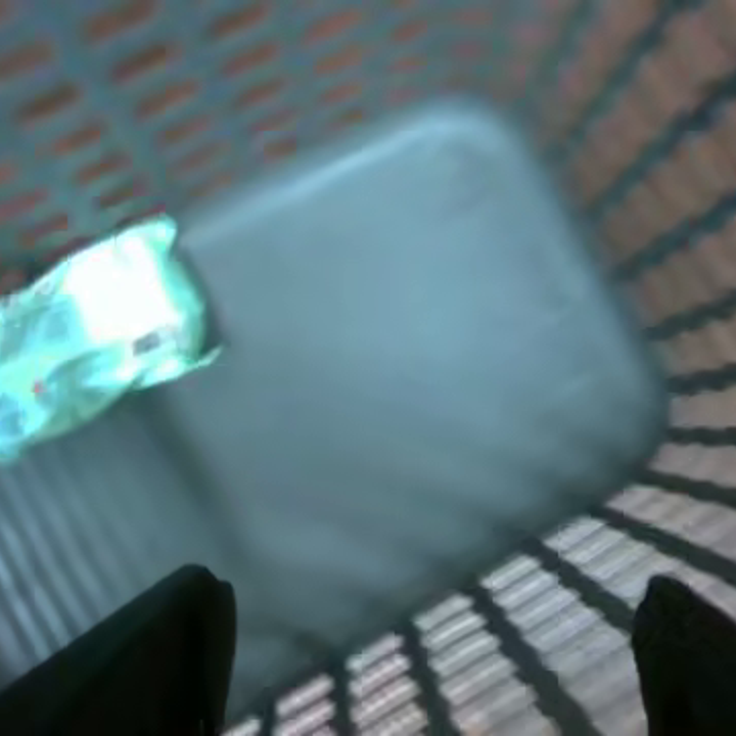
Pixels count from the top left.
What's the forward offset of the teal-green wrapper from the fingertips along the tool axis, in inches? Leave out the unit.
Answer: 8.2
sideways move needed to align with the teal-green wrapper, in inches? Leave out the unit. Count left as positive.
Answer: 6.5
